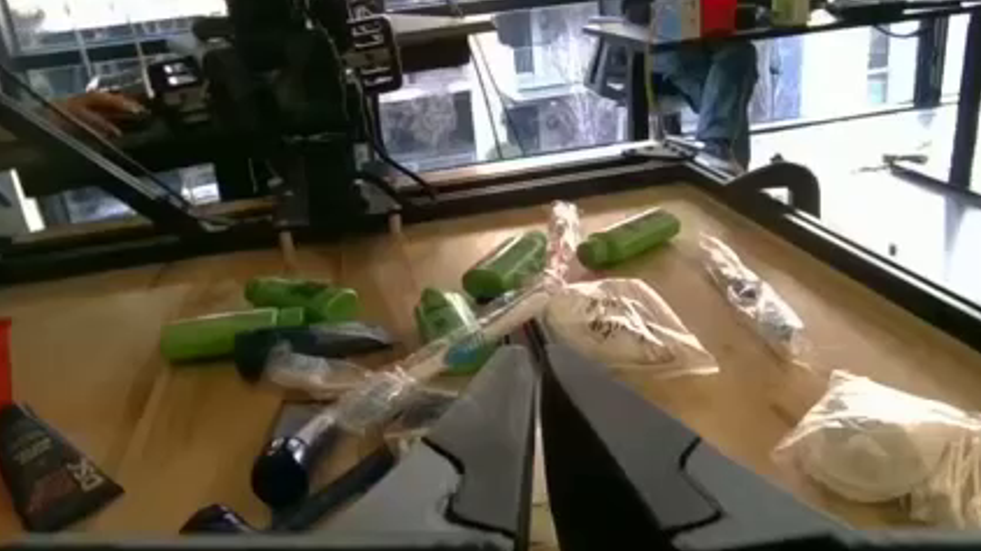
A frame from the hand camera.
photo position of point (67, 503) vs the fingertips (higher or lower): lower
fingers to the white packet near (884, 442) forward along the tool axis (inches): 7.4
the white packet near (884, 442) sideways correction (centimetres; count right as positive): +17.4
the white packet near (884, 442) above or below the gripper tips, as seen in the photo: below
